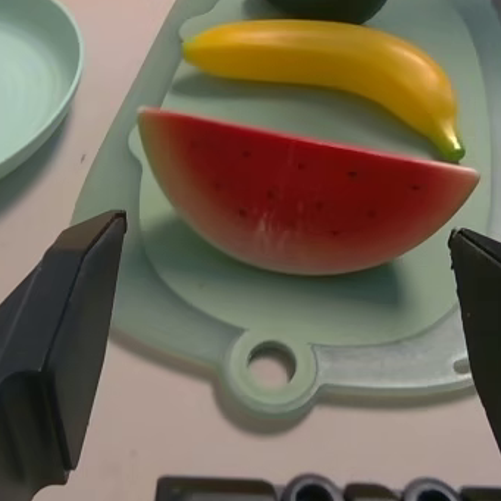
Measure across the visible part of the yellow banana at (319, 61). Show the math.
Real size ≈ 14.0 cm
Opposite edges: (220, 25), (455, 110)
Apparent size = √((455 - 220)² + (110 - 25)²) = 250 px
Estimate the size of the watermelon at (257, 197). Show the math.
Real size ≈ 11.2 cm
Opposite edges: (156, 178), (434, 231)
Apparent size = √((434 - 156)² + (231 - 178)²) = 283 px
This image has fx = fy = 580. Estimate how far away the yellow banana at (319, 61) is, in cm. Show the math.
Depth = focal length × real size / apparent size = 580 × 14.0 / 250 = 32.5 cm
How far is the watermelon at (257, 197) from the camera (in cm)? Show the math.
Depth = focal length × real size / apparent size = 580 × 11.2 / 283 = 23.0 cm
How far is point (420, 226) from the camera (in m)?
0.223
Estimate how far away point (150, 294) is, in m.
0.252
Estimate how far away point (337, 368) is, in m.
0.226
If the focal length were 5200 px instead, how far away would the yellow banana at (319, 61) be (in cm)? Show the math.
Depth = focal length × real size / apparent size = 5200 × 14.0 / 250 = 291.2 cm
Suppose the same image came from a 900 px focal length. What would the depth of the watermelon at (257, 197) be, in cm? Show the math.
Depth = focal length × real size / apparent size = 900 × 11.2 / 283 = 35.6 cm
